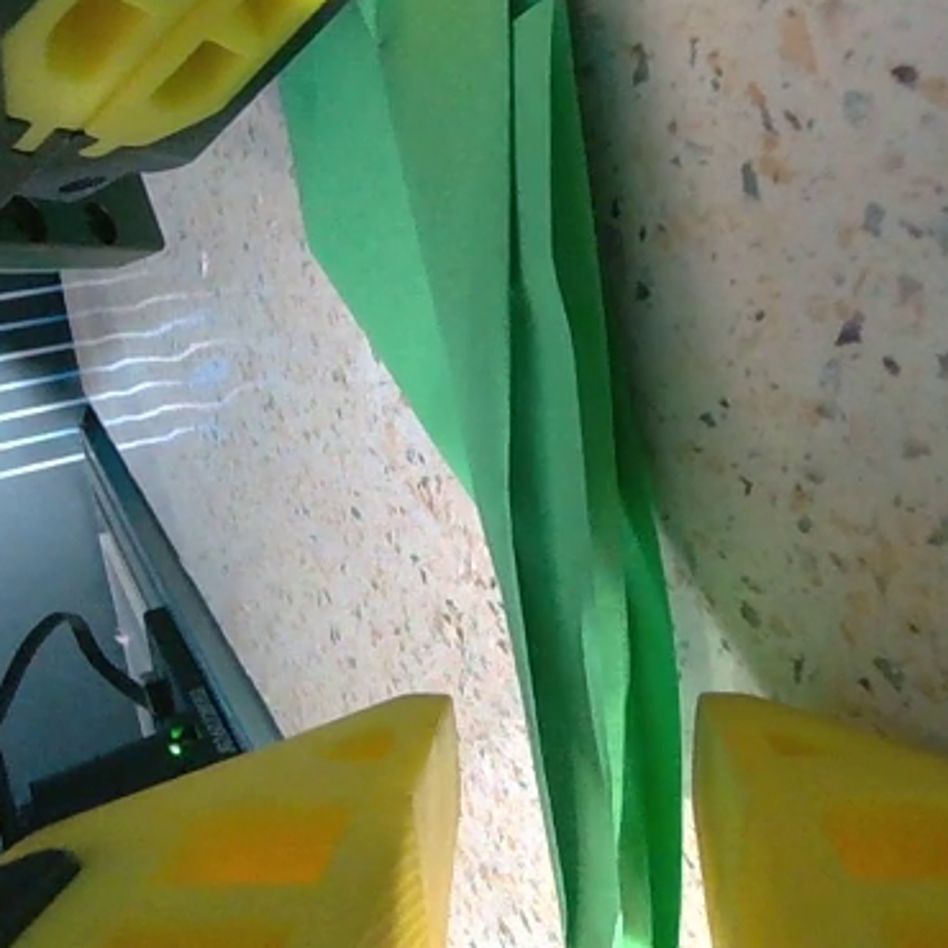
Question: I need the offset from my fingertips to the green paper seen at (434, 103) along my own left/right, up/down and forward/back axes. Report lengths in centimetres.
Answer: left 1.5cm, up 5.0cm, forward 4.4cm

